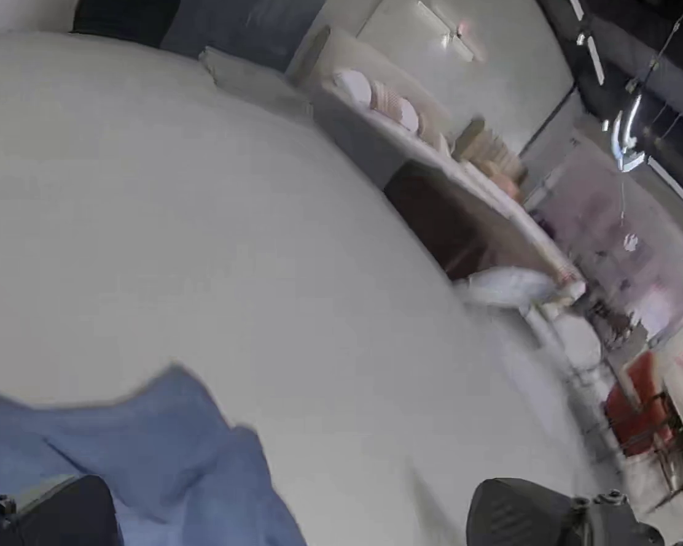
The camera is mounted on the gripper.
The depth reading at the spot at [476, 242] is 1547 millimeters.
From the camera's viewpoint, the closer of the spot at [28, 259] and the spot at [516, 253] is the spot at [28, 259].
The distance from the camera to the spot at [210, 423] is 201 millimeters.
